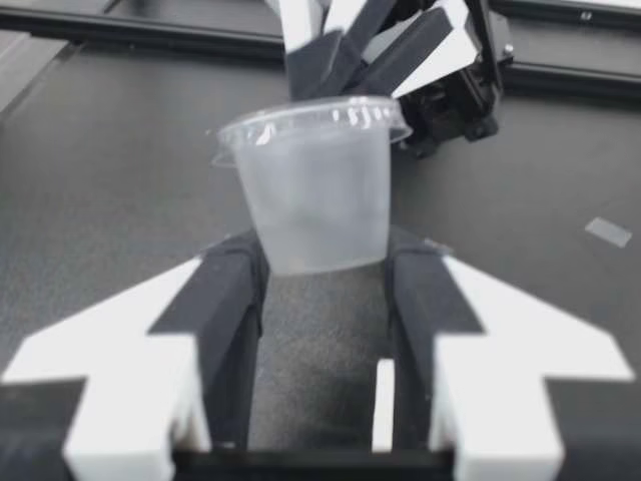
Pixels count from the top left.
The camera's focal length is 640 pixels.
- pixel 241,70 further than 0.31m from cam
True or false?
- true
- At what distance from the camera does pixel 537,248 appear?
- approx. 0.427m
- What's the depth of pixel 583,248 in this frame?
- approx. 0.430m
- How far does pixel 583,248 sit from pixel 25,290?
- approx. 0.355m
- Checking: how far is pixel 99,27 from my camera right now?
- approx. 0.629m
